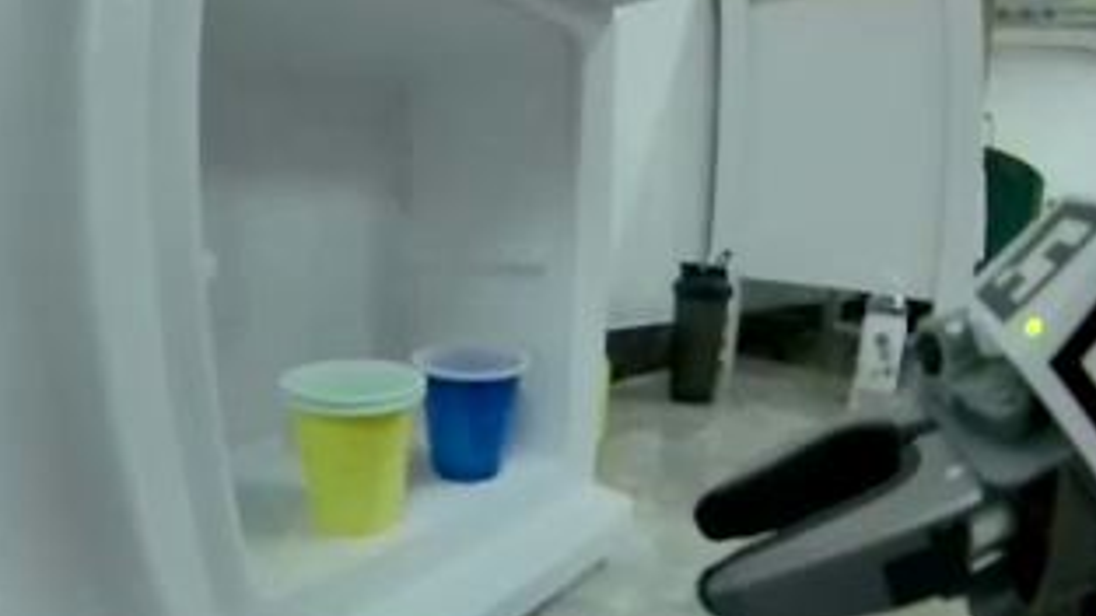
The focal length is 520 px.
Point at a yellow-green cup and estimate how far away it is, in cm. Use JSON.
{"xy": [355, 446], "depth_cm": 25.5}
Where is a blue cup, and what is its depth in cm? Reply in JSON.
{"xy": [470, 407], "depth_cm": 32.0}
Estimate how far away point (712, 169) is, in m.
1.010
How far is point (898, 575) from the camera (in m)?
0.136
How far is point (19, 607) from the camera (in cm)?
11.6
